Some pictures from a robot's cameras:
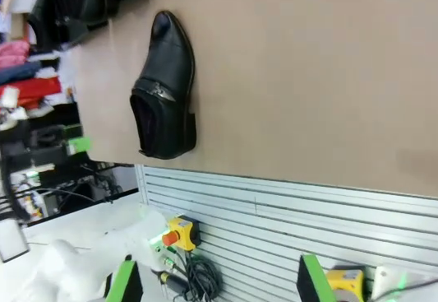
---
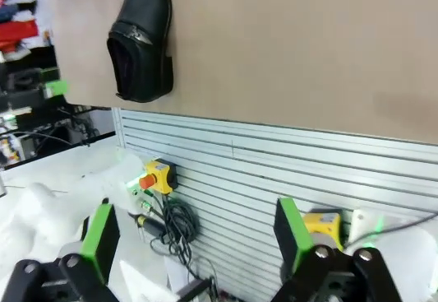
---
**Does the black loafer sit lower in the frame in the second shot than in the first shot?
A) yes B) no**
B) no

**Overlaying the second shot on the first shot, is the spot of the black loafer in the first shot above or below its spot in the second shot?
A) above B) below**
B) below

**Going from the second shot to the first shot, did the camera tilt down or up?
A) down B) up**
B) up

